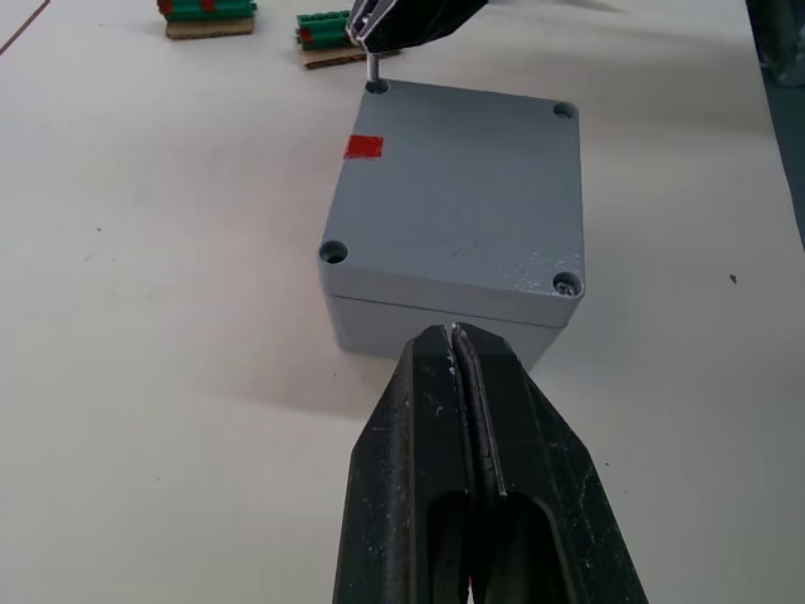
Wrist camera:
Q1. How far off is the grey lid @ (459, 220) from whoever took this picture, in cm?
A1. 13.3 centimetres

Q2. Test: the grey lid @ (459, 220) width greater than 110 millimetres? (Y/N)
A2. N

